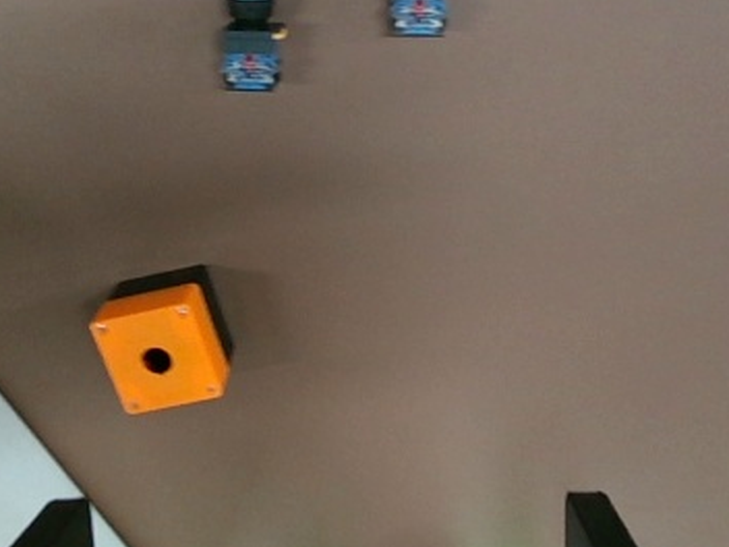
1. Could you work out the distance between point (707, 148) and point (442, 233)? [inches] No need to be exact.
About 8 in apart.
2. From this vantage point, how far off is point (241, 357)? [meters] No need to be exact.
About 0.65 m from the camera.
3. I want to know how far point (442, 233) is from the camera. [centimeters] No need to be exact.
The depth is 60 cm.
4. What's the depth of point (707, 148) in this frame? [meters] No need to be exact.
Its depth is about 0.56 m.
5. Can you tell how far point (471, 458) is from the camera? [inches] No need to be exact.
It's about 27 in away.
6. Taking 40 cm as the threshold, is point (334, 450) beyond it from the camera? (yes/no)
Yes.
